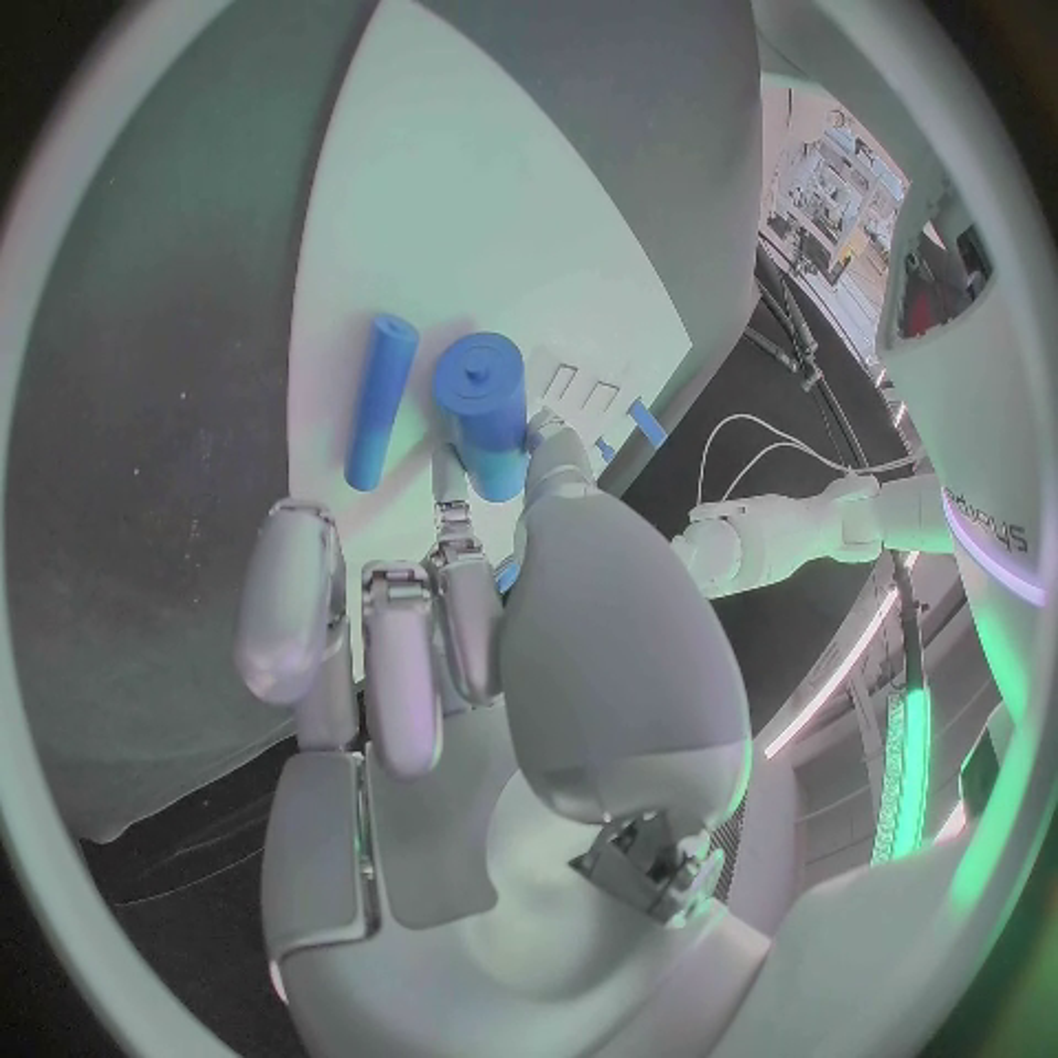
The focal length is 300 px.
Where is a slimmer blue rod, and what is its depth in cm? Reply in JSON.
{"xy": [380, 397], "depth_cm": 8.1}
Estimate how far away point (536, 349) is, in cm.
13.7
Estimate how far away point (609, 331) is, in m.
0.168
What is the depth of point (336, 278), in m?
0.060
